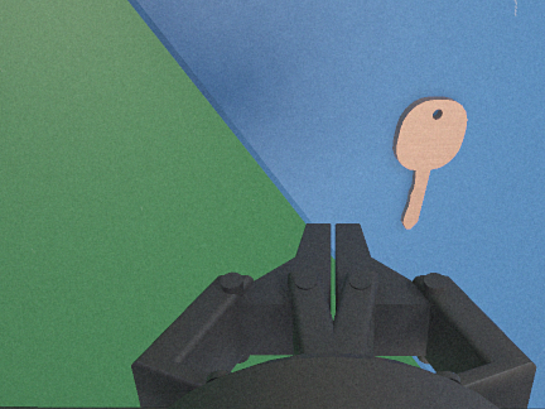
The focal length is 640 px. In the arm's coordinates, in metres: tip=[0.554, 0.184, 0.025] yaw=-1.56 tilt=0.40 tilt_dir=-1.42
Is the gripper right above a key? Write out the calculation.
Key: at (427, 144)
Going straight down, the gripper lands at: (261, 142)
Error right in the image ≈ 0.059 m
Error up in the image ≈ -0.012 m
Image right, in the arm's axes = (cos(yaw), sin(yaw)) = (cos(-1.56), sin(-1.56)) = (0.011, -1.000)
Image up, in the arm's axes = (-sin(yaw), cos(yaw)) = (1.000, 0.011)
Move = error right × image right + error up × image up = 0.059 × (0.011, -1.000) + (-0.012) × (1.000, 0.011) = (-0.011, -0.059) m
Target = tip + move = (0.554, 0.184) + (-0.011, -0.059) = (0.543, 0.125) m
Length of the move = √((-0.011)² + (-0.059)²) = 0.060 m
Lined up (within 0.02 m)? 0.060 ≥ 0.02, so no
